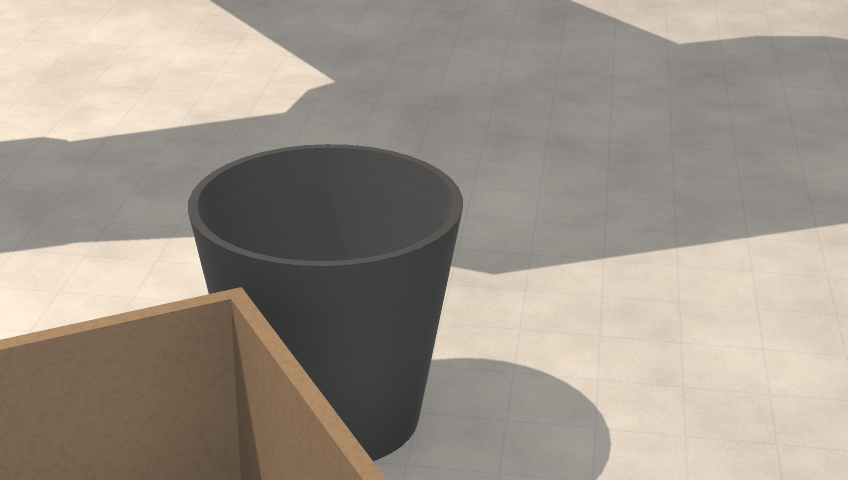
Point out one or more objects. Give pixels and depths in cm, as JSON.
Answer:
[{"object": "cup", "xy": [339, 304], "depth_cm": 43.4}]

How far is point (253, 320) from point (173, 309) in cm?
2.4

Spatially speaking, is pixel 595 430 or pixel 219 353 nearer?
pixel 219 353

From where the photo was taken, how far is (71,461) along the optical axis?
0.423 metres

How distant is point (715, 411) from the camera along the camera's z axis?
508 mm

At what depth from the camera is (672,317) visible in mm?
565

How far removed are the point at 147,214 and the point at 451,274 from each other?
143 mm

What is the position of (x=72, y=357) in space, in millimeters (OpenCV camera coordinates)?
(-100, 33, 409)

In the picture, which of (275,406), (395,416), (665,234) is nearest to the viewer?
(275,406)

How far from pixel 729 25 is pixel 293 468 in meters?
0.557

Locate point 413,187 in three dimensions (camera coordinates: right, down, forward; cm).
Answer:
(-0.4, -1.8, 49.2)

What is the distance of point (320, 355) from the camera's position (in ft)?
1.461

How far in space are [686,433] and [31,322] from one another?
251 mm

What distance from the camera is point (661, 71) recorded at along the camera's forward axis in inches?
31.58

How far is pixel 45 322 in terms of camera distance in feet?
1.820

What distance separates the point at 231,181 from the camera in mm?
485

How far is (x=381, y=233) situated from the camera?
0.505 m

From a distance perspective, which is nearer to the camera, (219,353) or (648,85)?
(219,353)
